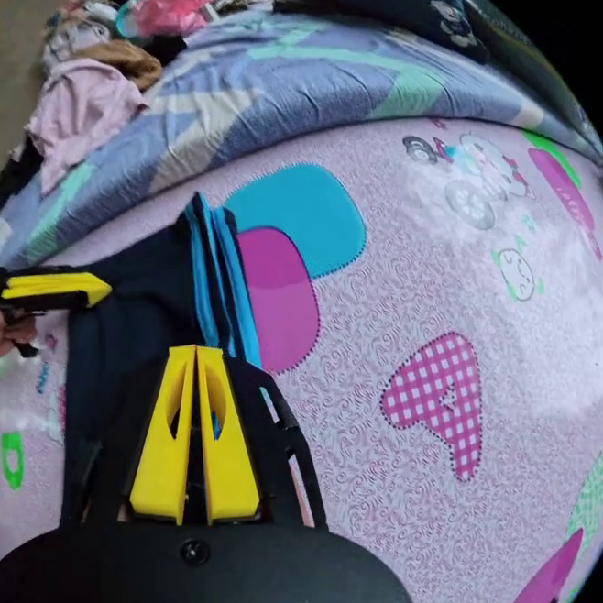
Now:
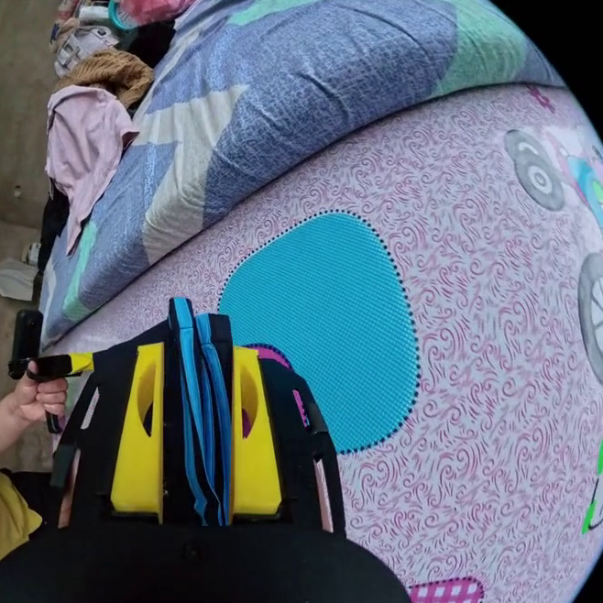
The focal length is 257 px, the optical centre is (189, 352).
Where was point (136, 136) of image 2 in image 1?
[147, 108]
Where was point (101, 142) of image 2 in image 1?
[106, 108]
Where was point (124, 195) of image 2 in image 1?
[136, 140]
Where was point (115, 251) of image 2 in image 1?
[125, 173]
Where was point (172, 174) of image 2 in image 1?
[199, 125]
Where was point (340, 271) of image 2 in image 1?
[319, 188]
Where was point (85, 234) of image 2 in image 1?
[73, 175]
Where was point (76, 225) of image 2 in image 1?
[59, 171]
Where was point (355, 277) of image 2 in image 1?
[329, 190]
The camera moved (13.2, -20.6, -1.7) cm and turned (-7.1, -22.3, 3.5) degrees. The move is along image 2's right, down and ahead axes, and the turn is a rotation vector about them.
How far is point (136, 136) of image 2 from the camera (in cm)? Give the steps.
In image 1: (147, 108)
Lens distortion: too large to triangulate
Depth ≈ 41.2 cm
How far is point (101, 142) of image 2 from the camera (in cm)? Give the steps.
In image 1: (106, 108)
Lens distortion: too large to triangulate
Depth ≈ 47.5 cm
